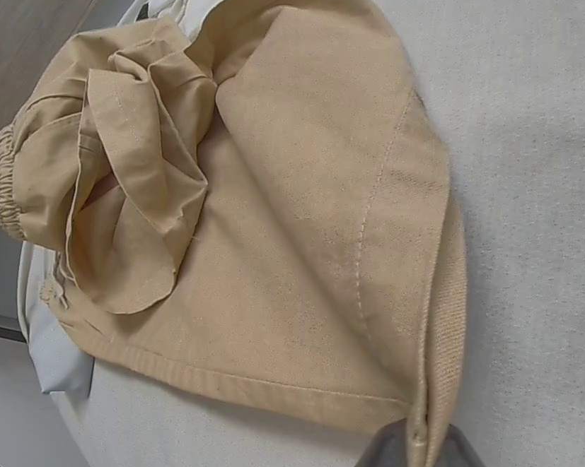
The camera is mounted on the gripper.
> Out of pixel column 188, row 191 and pixel column 322, row 169, which is closer in?
[A] pixel column 188, row 191
[B] pixel column 322, row 169
[B]
> Of pixel column 137, row 295 and pixel column 351, row 51, which lies nearer to the camera?
[A] pixel column 137, row 295
[B] pixel column 351, row 51
[B]
> Is pixel column 497, row 44 at a shallower depth than pixel column 561, row 90?
[A] No
[B] Yes
[A]
> Find the distance between pixel column 220, row 136 and the camera.
[A] 231 millimeters
[B] 893 millimeters
[C] 569 millimeters
[D] 363 millimeters
[A]
